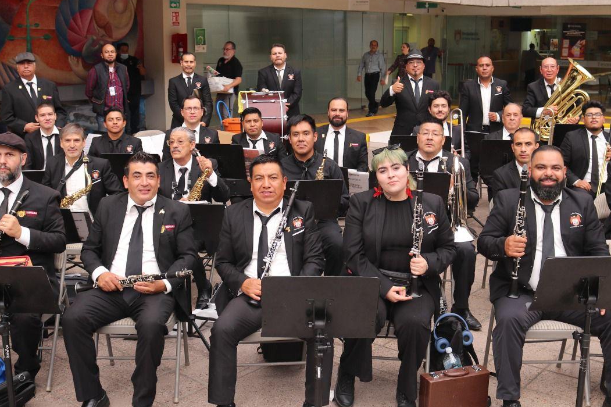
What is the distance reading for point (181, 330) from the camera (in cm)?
504

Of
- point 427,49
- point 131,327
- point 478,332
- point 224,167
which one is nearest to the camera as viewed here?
point 131,327

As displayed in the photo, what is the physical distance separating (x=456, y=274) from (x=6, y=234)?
333 cm

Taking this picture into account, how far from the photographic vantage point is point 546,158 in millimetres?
4876

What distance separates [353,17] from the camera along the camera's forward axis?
1801 cm

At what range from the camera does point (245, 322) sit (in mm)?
4526

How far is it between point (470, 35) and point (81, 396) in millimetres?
18437

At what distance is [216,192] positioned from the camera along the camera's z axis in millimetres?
6670

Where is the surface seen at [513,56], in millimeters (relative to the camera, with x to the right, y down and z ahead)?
(5800, -4108, 20448)

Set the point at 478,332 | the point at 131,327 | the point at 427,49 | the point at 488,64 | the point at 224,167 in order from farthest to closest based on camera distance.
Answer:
1. the point at 427,49
2. the point at 488,64
3. the point at 224,167
4. the point at 478,332
5. the point at 131,327

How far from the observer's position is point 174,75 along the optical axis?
1403 cm

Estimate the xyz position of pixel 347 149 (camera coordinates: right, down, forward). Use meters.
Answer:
(0.42, -0.55, 7.46)

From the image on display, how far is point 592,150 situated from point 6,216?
5556 millimetres

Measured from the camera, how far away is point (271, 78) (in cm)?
972

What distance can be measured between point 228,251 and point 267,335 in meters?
1.06

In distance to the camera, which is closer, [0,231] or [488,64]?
[0,231]

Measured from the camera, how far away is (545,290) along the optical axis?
13.3 feet

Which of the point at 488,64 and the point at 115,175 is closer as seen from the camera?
the point at 115,175

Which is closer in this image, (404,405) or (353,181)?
(404,405)

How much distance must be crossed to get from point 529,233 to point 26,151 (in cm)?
373

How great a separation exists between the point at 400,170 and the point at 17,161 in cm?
273

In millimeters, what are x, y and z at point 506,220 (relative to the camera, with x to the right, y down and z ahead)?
(1349, 110, 4942)

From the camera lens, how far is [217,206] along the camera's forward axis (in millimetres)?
5458
